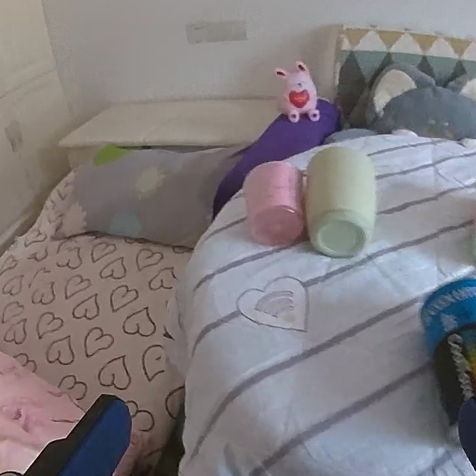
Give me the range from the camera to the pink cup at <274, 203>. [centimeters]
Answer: about 38.2 centimeters
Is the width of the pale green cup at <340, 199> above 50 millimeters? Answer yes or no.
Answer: yes
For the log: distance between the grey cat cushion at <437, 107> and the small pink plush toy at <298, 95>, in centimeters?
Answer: about 37.6 centimeters
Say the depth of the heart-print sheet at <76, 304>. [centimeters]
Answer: about 97.0 centimeters
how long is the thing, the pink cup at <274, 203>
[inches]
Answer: about 3.5 inches
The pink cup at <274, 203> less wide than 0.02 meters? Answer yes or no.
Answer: no
